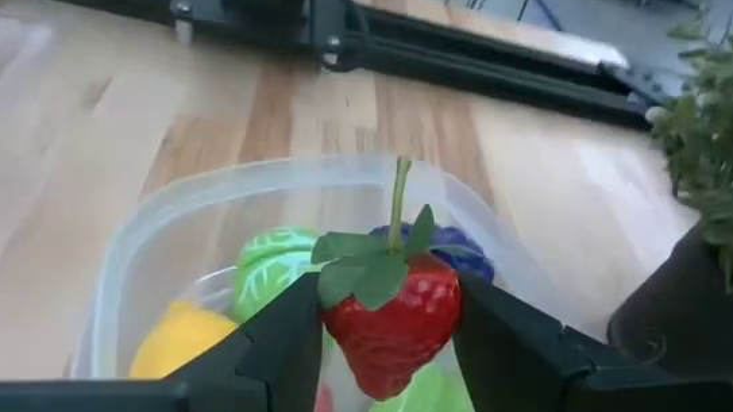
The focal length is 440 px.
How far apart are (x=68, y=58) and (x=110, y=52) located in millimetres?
25

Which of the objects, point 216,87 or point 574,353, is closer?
point 574,353

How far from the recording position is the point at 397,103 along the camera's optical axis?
13.18 inches

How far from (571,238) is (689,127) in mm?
146

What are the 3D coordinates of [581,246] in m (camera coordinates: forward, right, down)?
(0.285, 0.136, 0.026)

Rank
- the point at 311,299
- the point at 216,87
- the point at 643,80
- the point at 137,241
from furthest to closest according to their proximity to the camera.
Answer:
the point at 643,80 → the point at 216,87 → the point at 137,241 → the point at 311,299

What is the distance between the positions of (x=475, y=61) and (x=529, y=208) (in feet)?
0.50

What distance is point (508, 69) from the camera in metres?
0.39

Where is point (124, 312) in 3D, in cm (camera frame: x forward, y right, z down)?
(13.9, -7.9, 3.5)

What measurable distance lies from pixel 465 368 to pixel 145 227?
12.0 centimetres

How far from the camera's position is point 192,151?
0.24m

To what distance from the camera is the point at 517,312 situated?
8.0cm

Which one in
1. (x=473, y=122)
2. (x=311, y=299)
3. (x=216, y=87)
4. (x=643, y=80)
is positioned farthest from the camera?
(x=643, y=80)

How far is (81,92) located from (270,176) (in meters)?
0.15

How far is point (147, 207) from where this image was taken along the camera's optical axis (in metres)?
0.16

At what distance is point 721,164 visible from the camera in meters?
0.15

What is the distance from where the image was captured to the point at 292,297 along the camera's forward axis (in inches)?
3.44

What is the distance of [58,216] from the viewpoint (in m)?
0.20

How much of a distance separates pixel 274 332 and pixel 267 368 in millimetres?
11

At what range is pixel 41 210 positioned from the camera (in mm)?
196

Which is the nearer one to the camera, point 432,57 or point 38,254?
point 38,254

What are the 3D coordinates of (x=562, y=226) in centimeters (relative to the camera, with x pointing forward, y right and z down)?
(29.3, 12.8, 1.3)

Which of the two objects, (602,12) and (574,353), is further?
(602,12)
